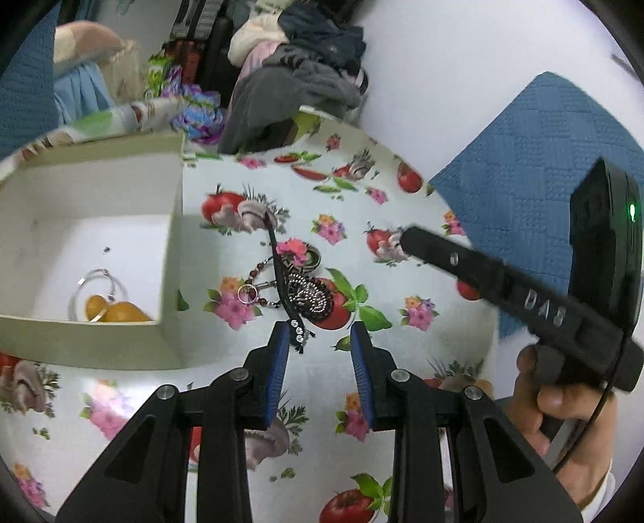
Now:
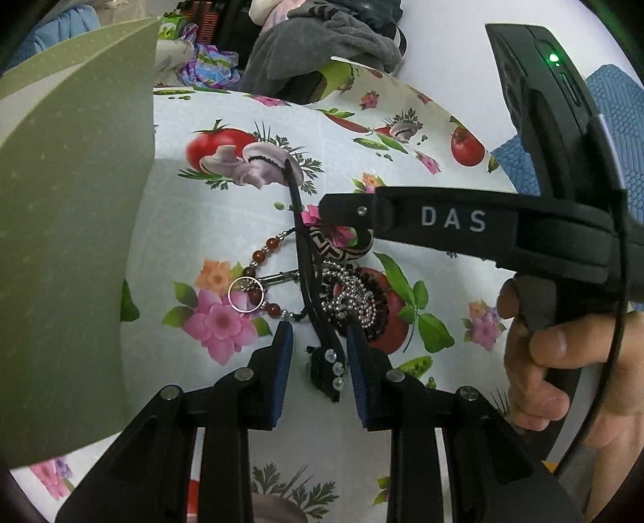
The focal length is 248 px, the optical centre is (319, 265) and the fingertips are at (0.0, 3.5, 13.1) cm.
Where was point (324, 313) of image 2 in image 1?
[291, 303]
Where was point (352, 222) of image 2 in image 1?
[307, 250]
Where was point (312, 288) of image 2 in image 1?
[284, 290]
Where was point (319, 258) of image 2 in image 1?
[287, 273]
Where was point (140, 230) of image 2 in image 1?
[182, 261]
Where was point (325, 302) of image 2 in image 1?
[291, 297]
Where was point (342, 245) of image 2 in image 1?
[301, 264]
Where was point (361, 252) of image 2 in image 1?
[312, 267]
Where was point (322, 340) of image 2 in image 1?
[290, 317]
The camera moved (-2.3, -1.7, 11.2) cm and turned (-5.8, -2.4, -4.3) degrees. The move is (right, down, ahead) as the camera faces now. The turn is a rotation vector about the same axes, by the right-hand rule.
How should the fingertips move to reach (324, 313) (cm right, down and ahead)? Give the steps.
Same point in image 1: (291, 303)
Lens distortion: small
Without the rotation = (291, 303) rotated by (5.8, 2.4, 4.3) degrees = (300, 276)
Shift in y = 276 - 313 = -37 px
Pixels from centre = 276 - 265 = 11 px
Depth = (focal length * move down - pixels from centre * move ahead) / shift = (248 * (-1.7) - 11 * 11.2) / (-37) = (-421.6 - 123.2) / (-37) = -544.8 / (-37) = 14.7 cm
Right of the camera = (x - centre x) * depth / focal length = (324 - 319) * 14.7 / 248 = 0.3 cm
Down from the camera = (y - centre y) * depth / focal length = (313 - 265) * 14.7 / 248 = 2.8 cm
Offset = (right, down, depth) - fingertips = (0.3, 2.8, 14.7) - (0.0, 3.5, 13.1) = (0.3, -0.7, 1.6) cm
Between the fingers? no
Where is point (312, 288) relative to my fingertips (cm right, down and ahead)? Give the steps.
Same point in image 1: (284, 290)
Lens distortion: small
Without the rotation = (284, 290) rotated by (5.8, 2.4, 4.3) degrees = (294, 262)
Shift in y = 262 - 288 = -26 px
Pixels from centre = 262 - 265 = -3 px
Depth = (focal length * move down - pixels from centre * move ahead) / shift = (248 * (-1.7) - (-3) * 11.2) / (-26) = (-421.6 - (-33.6)) / (-26) = -388 / (-26) = 14.9 cm
Right of the camera = (x - centre x) * depth / focal length = (312 - 319) * 14.9 / 248 = -0.4 cm
Down from the camera = (y - centre y) * depth / focal length = (288 - 265) * 14.9 / 248 = 1.4 cm
Offset = (right, down, depth) - fingertips = (-0.4, 1.4, 14.9) - (0.0, 3.5, 13.1) = (-0.4, -2.1, 1.8) cm
Between the fingers? no
